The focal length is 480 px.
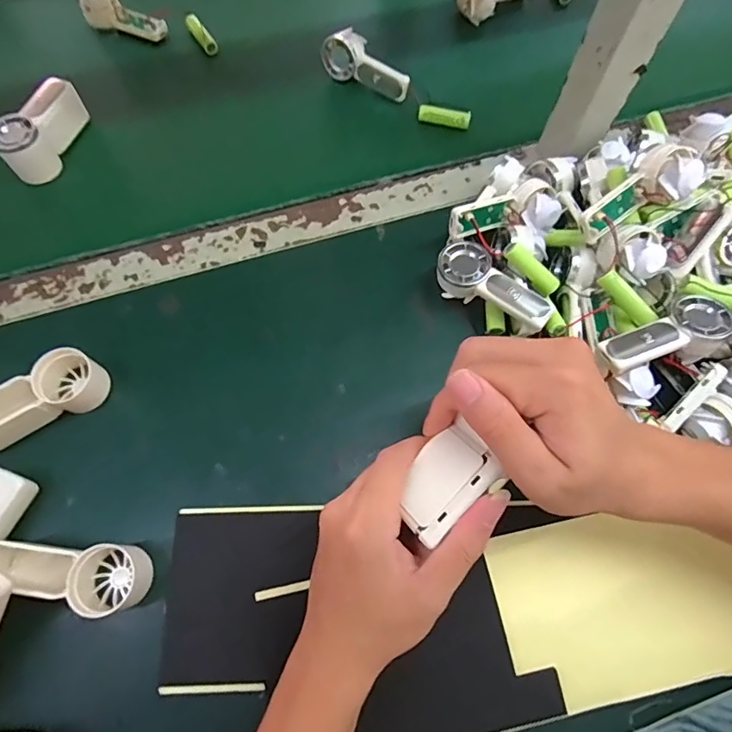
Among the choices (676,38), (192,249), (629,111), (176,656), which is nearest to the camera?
(176,656)

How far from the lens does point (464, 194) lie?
44.2 centimetres

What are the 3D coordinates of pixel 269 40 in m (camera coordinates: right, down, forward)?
(-0.106, -0.359, 0.532)

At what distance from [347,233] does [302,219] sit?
4.3 cm

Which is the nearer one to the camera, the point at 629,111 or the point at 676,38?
the point at 676,38

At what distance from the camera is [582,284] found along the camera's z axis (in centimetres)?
37.1

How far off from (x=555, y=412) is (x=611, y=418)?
34 millimetres

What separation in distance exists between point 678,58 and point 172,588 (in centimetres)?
131.7

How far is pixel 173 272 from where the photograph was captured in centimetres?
40.7

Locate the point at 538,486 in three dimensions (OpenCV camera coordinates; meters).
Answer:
(0.080, 0.056, 0.223)

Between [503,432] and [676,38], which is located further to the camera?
[676,38]

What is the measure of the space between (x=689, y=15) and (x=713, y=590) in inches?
44.60

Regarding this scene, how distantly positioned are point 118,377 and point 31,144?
237 millimetres

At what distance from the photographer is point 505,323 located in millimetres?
380

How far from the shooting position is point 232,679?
296 mm

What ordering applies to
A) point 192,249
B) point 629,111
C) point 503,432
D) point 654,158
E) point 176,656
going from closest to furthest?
point 503,432 → point 176,656 → point 654,158 → point 192,249 → point 629,111

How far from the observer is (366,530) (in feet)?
0.787

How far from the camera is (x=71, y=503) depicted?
33.7 cm

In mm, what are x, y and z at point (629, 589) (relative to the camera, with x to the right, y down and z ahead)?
(177, 150, 324)

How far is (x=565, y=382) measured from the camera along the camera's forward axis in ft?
0.715

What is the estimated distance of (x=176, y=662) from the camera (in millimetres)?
301

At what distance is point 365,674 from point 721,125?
0.489 meters

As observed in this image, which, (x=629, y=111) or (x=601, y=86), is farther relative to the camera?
(x=629, y=111)
